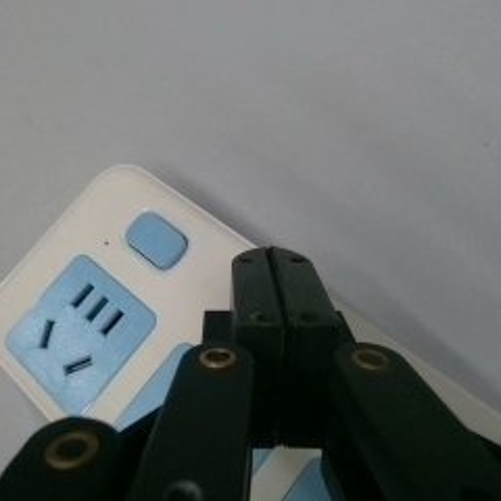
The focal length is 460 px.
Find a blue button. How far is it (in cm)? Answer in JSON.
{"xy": [155, 241], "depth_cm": 12.9}
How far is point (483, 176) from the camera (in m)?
0.147
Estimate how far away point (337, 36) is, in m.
0.178
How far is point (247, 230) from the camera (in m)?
0.158
